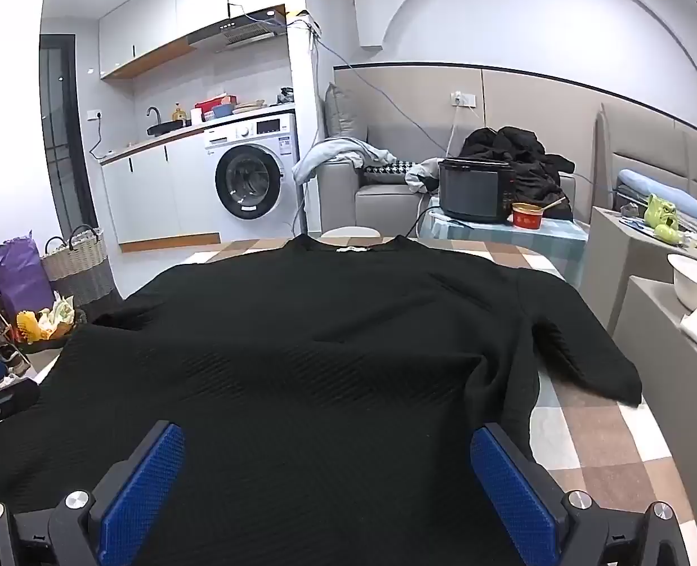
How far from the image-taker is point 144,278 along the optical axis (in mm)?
2085

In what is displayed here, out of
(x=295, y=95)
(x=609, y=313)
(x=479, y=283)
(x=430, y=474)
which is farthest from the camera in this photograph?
(x=295, y=95)

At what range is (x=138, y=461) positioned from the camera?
0.07 metres

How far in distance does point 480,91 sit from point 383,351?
2.65 meters

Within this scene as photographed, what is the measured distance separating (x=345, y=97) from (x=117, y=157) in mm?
2029

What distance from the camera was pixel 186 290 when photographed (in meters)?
0.49

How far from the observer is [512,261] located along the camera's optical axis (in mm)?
570

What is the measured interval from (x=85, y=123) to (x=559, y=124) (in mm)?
3998

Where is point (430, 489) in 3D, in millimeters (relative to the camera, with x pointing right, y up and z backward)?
(55, -130, -187)

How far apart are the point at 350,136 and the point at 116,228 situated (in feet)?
7.58

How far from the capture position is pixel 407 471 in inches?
7.97

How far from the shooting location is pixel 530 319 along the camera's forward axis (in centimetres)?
32.4

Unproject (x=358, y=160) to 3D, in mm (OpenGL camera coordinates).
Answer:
(65, 702, -1876)

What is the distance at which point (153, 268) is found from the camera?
7.222ft

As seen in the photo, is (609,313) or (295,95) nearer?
(609,313)

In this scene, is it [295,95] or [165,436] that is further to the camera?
[295,95]

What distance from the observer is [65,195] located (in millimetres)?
2164

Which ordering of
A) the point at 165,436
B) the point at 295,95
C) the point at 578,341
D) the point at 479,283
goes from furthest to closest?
the point at 295,95, the point at 479,283, the point at 578,341, the point at 165,436

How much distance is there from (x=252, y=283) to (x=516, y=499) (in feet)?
1.53

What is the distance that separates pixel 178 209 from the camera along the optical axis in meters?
2.50

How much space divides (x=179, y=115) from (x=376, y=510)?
3.25 meters

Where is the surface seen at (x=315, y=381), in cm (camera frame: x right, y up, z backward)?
(-2.8, -8.3, -28.0)
